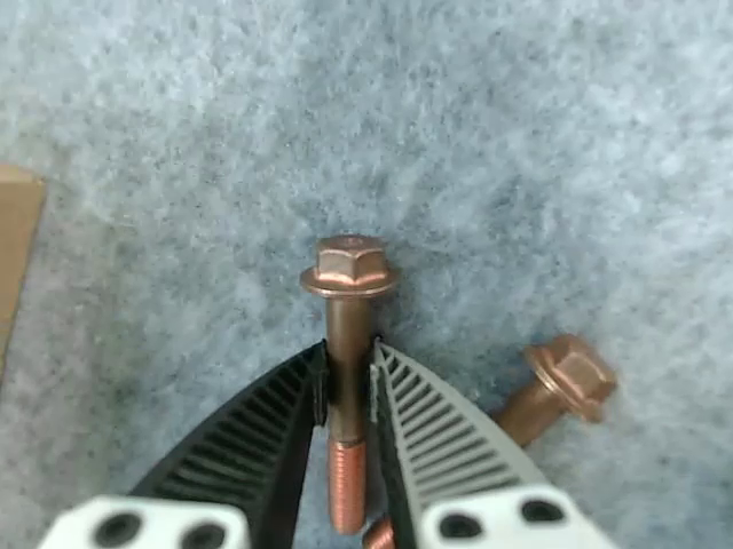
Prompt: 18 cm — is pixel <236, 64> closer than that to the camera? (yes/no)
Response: yes

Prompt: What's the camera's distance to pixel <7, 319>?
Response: Roughly 13 cm from the viewpoint.

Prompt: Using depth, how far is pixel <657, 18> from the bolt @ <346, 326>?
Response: Approximately 9 cm.

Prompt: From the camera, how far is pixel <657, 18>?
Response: Estimated at 10 cm.

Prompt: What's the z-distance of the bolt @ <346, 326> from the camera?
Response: The depth is 11 cm.

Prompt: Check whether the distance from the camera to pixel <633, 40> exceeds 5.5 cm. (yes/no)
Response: yes

